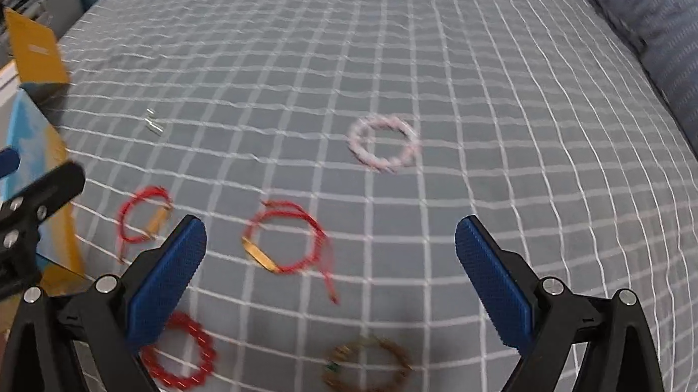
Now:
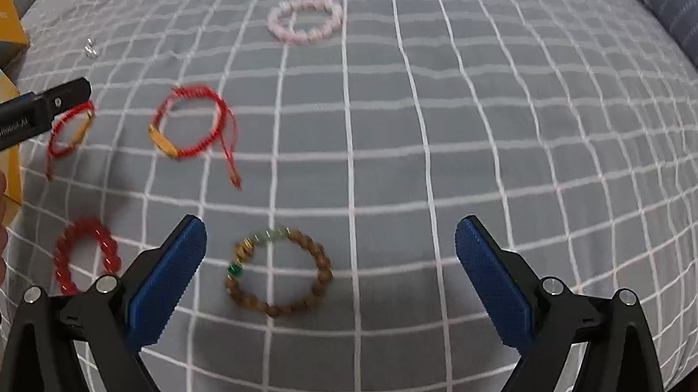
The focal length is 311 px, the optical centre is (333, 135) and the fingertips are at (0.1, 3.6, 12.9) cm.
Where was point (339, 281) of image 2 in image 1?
[416, 373]
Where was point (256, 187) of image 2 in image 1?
[351, 303]
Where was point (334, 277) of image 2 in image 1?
[412, 370]
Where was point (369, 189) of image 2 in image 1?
[442, 308]
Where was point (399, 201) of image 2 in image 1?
[463, 315]
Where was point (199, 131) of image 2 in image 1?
[296, 250]
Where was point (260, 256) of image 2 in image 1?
[355, 357]
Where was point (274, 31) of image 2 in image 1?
[357, 153]
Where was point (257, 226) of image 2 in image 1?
[352, 334]
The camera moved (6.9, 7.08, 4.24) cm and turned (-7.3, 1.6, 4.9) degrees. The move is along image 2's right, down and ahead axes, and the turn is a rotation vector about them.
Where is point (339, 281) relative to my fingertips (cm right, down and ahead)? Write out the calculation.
Match in image 1: (416, 373)
Lens distortion: too large to triangulate
Estimated depth ≈ 16.3 cm
Right of the camera ≈ 0.4 cm
Down from the camera ≈ 8.3 cm
From the fingertips = (right, down, depth) − fingertips = (0.4, 8.3, 16.3) − (0.1, 3.6, 12.9) = (0.3, 4.7, 3.4) cm
If I closed now, would that point be between the fingertips? no
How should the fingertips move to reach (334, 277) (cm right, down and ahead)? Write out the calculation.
Match in image 1: (412, 370)
Lens distortion: too large to triangulate
Estimated depth ≈ 16.5 cm
Right of the camera ≈ 0.0 cm
Down from the camera ≈ 8.1 cm
From the fingertips = (right, down, depth) − fingertips = (0.0, 8.1, 16.5) − (0.1, 3.6, 12.9) = (-0.1, 4.5, 3.6) cm
If I closed now, would that point be between the fingertips? no
